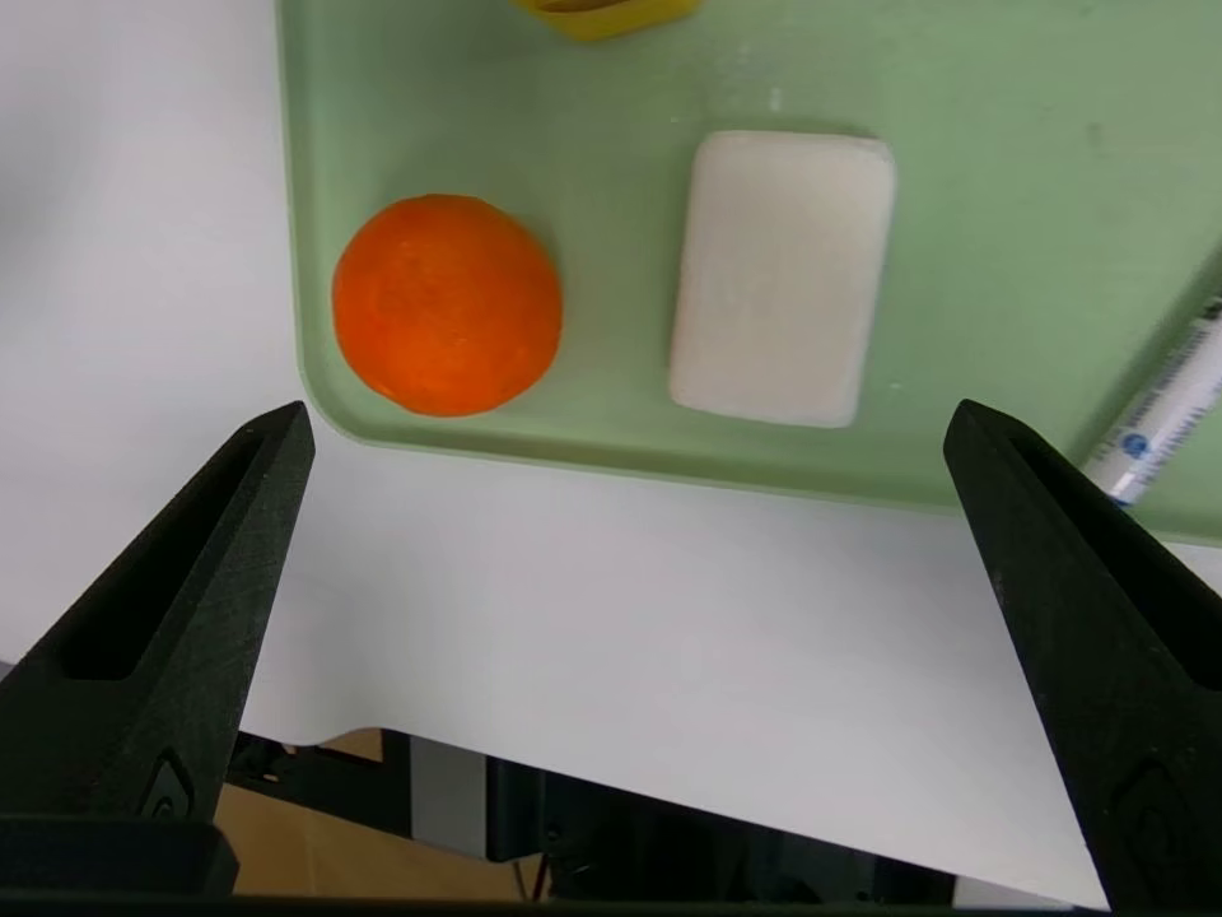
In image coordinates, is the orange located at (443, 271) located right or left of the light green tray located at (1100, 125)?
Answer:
left
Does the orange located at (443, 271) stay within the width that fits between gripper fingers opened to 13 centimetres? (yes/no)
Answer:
yes
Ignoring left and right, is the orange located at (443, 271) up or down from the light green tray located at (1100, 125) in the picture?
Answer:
down
